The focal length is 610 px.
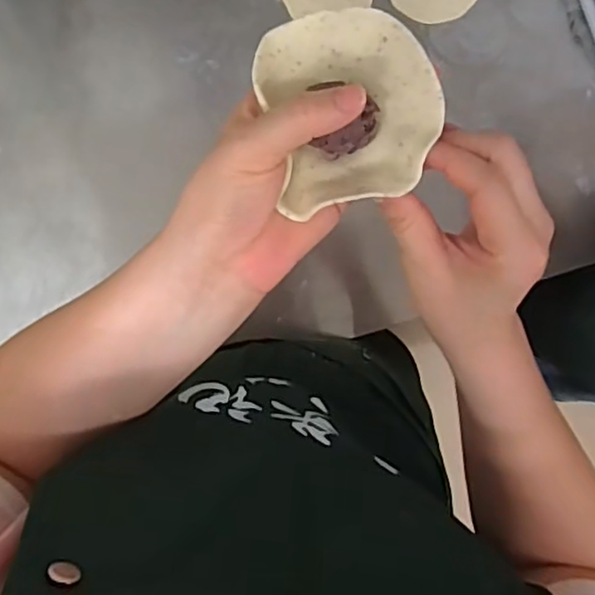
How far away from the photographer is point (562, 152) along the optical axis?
65.6cm

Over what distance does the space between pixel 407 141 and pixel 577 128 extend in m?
0.474

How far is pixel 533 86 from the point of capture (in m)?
0.639

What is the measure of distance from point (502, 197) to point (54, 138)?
0.537 meters

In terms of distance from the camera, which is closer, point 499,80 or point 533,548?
point 533,548

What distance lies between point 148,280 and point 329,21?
152 millimetres

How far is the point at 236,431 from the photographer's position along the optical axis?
346mm

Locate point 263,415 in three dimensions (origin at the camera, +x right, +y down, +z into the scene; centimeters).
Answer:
(-1.9, 6.4, 36.7)

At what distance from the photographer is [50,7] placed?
2.060 feet

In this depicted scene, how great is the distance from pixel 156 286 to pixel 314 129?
106 millimetres

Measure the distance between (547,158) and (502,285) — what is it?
445mm

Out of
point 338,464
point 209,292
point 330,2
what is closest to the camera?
point 209,292

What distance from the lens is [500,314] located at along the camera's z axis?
30.2 centimetres

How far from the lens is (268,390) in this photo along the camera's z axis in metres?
0.401

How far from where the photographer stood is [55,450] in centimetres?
33.6

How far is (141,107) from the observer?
0.644 m

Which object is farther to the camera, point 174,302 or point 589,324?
point 589,324

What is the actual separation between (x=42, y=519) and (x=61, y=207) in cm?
45.4

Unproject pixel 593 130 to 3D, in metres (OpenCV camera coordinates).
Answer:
(0.331, -0.187, 0.652)

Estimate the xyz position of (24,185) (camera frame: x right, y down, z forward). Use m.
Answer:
(-0.296, -0.124, 0.647)

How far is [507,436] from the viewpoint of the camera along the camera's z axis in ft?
1.164

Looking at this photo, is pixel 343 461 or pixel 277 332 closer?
pixel 343 461

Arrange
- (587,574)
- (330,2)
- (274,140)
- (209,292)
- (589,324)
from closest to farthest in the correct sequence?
(274,140) → (209,292) → (587,574) → (330,2) → (589,324)
